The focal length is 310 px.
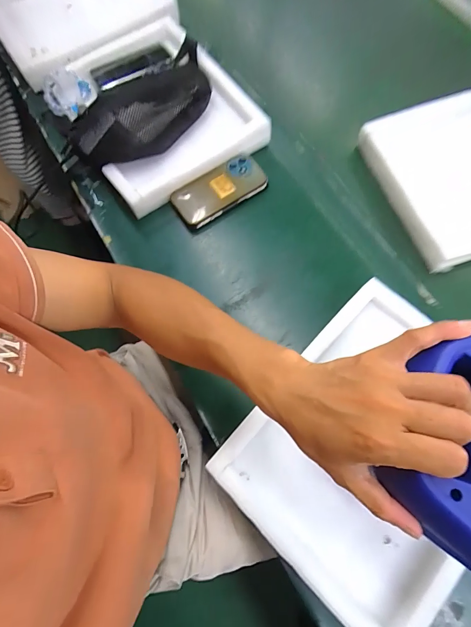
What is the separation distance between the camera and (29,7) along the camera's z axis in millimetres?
698

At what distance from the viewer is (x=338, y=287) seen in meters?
0.509

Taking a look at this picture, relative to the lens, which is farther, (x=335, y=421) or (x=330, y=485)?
(x=330, y=485)

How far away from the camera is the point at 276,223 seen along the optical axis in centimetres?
51.4

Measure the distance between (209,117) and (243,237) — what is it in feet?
0.818

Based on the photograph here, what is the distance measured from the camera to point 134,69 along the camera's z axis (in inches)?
23.80

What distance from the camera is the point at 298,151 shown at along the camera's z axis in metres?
0.565

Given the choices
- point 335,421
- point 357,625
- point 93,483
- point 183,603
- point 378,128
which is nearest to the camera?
point 335,421

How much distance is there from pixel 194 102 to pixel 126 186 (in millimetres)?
223

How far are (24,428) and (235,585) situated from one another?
47.1 centimetres

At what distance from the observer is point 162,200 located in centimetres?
54.1

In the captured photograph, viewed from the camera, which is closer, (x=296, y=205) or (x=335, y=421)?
(x=335, y=421)

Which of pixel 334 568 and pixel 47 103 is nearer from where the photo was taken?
pixel 334 568

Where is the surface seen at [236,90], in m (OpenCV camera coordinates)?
(0.002, -0.397, 0.561)

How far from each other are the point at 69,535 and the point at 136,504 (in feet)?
0.362

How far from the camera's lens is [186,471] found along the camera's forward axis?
0.490 metres

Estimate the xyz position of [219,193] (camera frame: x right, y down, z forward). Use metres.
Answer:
(-0.027, -0.203, 0.534)

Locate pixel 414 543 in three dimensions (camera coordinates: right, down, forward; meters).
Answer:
(0.217, 0.278, 0.381)

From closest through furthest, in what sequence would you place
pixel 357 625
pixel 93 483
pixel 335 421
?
1. pixel 335 421
2. pixel 93 483
3. pixel 357 625

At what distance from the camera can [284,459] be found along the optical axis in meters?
0.425

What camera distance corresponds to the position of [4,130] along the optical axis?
953 millimetres

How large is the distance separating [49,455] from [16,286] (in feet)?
0.439

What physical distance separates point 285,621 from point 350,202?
2.084ft
